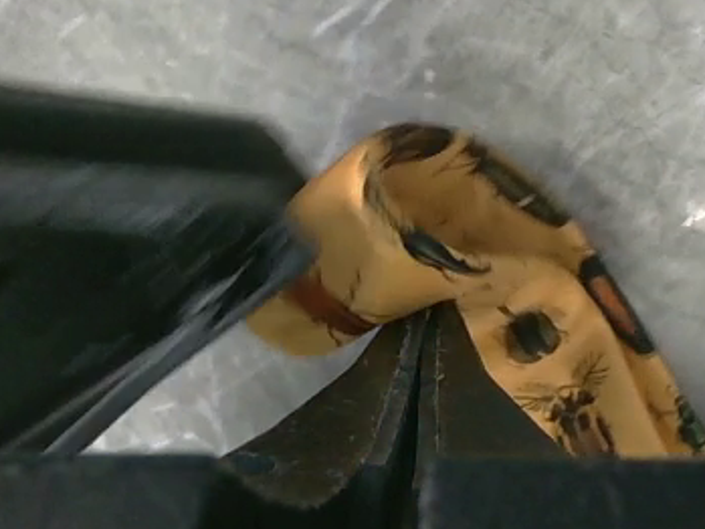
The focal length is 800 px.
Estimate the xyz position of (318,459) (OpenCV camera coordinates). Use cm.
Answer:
(-0.3, 1.9, 7.8)

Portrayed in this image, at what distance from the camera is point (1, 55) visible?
1.094 feet

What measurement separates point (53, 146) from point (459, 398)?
0.062 meters

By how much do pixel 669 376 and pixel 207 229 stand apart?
0.309 feet

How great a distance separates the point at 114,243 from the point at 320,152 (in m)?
0.116

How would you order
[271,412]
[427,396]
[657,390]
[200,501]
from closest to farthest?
[200,501]
[427,396]
[657,390]
[271,412]

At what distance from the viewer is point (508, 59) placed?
0.162 metres

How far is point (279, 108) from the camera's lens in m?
0.217

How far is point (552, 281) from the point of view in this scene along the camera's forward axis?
0.470 feet

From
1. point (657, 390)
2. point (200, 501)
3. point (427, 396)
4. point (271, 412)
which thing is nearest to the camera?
point (200, 501)

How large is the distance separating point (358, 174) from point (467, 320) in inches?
1.35

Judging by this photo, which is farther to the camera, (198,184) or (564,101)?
(564,101)

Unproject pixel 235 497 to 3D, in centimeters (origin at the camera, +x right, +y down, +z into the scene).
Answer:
(-0.5, 1.1, 3.9)

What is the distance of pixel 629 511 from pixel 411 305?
0.092 metres

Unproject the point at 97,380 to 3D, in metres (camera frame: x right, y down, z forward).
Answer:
(-0.031, 0.014, 0.105)

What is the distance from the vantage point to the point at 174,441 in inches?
11.29

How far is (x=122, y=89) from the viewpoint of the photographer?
0.272 m

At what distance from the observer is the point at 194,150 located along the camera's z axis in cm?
11.3

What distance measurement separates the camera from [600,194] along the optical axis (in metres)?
0.152

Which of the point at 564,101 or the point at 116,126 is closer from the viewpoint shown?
the point at 116,126

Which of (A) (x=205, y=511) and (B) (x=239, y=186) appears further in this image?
(B) (x=239, y=186)

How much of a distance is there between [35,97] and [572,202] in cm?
9.9

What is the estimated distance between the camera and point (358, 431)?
87 mm
